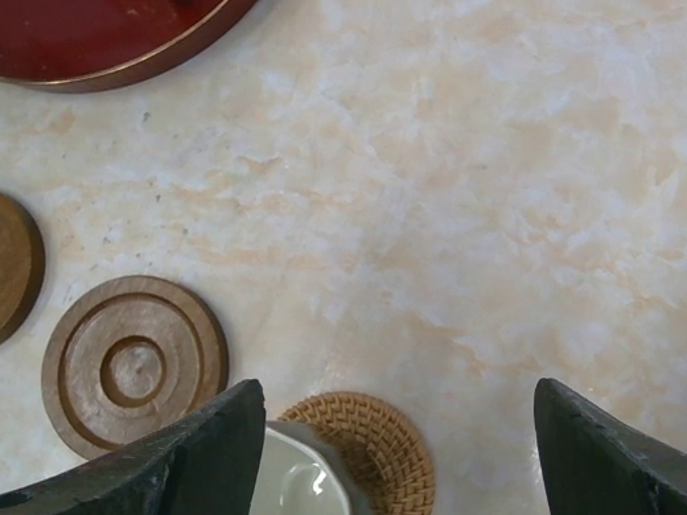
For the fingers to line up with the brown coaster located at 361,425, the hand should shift 2.4 centimetres to the left.
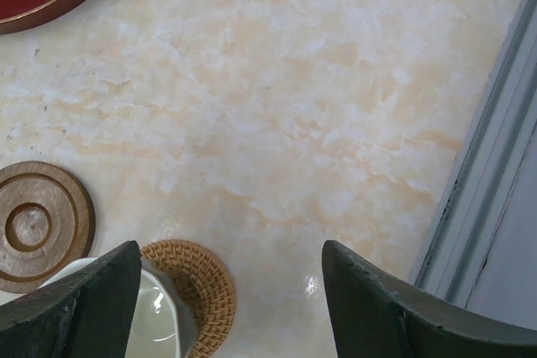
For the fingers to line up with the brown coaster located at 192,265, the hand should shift 3.5 centimetres to the left.
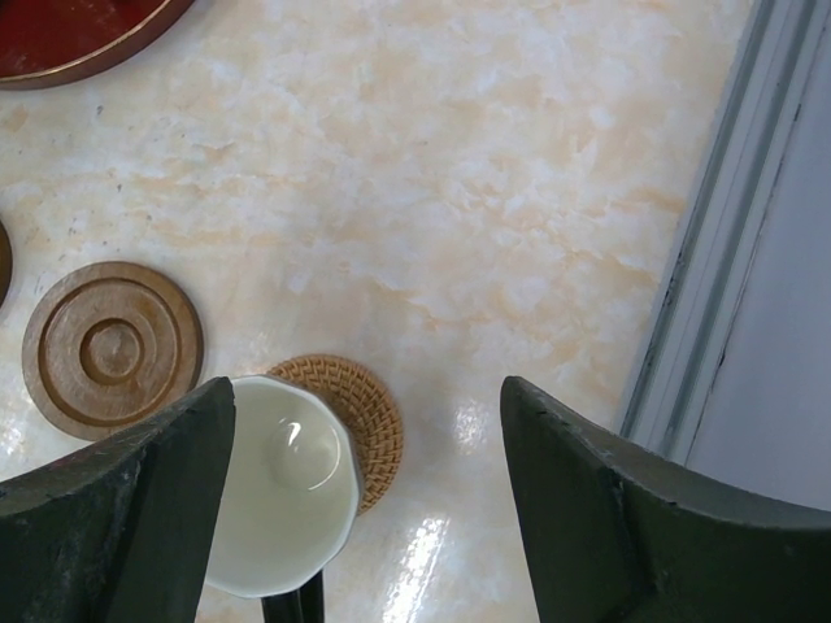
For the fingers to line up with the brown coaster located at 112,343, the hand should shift 16.1 centimetres to the left.
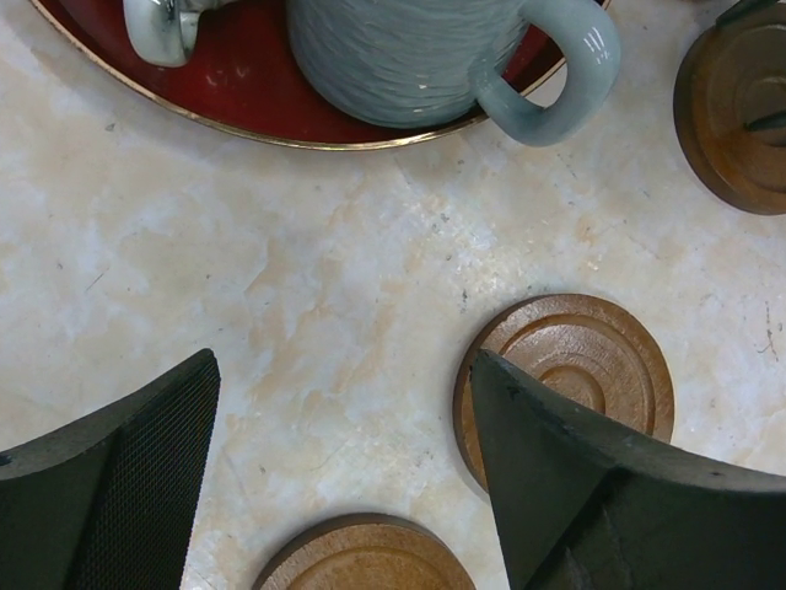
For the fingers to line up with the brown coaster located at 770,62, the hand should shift 22.3 centimetres to the right.
